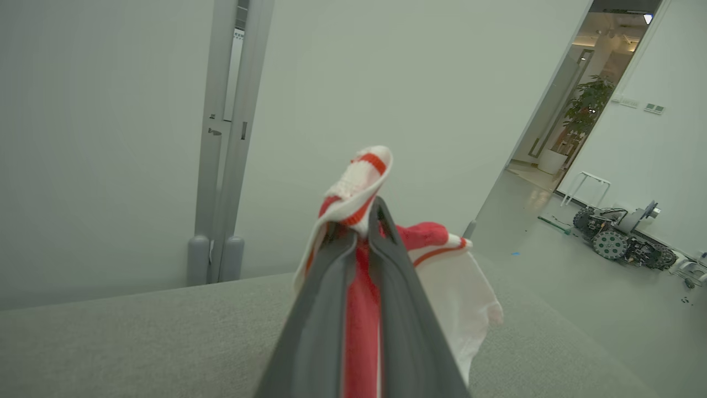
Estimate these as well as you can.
quick check: point (299, 50) or point (645, 226) closer to cam?
Answer: point (299, 50)
Depth reading at point (244, 195), in inches? Just the number.
Answer: 22.6
am i right that point (228, 56) is further from camera than point (219, 236)
Answer yes or no.
Answer: no
